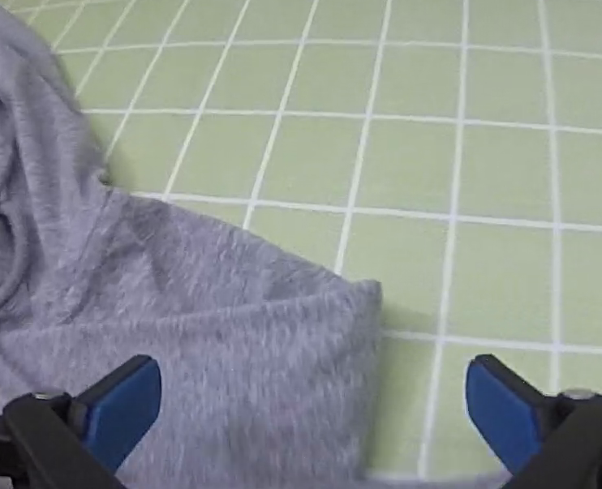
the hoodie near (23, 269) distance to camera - 21.7 cm
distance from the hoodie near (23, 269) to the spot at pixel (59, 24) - 18.6 cm
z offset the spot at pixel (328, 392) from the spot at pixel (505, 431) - 7.0 cm
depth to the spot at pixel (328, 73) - 26.0 cm
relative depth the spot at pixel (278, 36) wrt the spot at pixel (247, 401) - 10.2 cm
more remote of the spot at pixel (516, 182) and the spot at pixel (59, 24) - the spot at pixel (59, 24)
